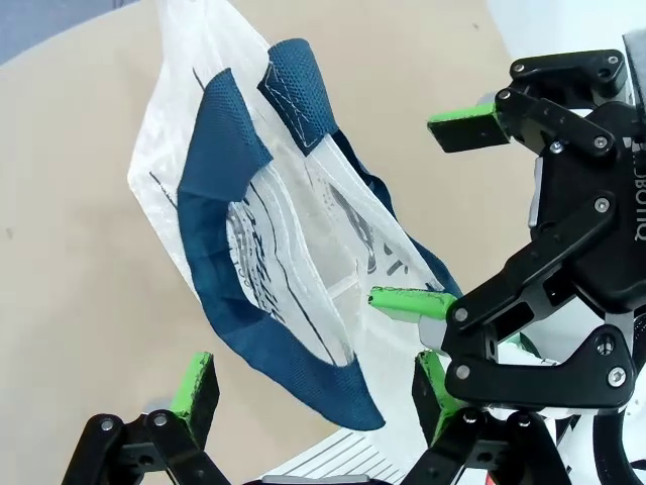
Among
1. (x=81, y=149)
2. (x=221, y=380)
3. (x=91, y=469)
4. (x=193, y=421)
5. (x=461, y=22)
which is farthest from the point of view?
(x=461, y=22)

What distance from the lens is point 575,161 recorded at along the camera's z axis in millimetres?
103

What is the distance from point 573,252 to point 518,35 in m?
0.719

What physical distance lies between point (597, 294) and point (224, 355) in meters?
0.380

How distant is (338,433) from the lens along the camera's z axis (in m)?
0.471

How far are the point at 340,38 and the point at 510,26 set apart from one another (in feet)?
1.355

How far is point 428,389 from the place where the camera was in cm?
12.0

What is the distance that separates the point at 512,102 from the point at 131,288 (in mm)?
371

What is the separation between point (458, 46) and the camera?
52.3 centimetres

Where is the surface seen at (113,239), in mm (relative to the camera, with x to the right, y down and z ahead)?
(-226, -24, 335)

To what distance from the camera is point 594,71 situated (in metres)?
0.107

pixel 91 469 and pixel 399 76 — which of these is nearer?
pixel 91 469

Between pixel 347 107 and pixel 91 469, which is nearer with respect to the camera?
pixel 91 469

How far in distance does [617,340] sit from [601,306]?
0.044 ft

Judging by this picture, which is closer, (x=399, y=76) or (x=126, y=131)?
(x=126, y=131)

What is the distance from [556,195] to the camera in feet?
0.346

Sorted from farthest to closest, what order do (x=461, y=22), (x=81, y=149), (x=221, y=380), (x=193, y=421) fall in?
1. (x=461, y=22)
2. (x=221, y=380)
3. (x=81, y=149)
4. (x=193, y=421)

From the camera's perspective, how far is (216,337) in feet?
1.282

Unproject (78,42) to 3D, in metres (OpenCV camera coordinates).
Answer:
(-0.286, -0.249, 0.287)

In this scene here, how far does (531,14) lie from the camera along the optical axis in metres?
0.515

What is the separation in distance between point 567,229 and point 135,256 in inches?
14.75

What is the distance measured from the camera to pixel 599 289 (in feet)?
0.282

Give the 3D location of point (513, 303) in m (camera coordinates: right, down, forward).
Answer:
(0.056, 0.013, 0.102)
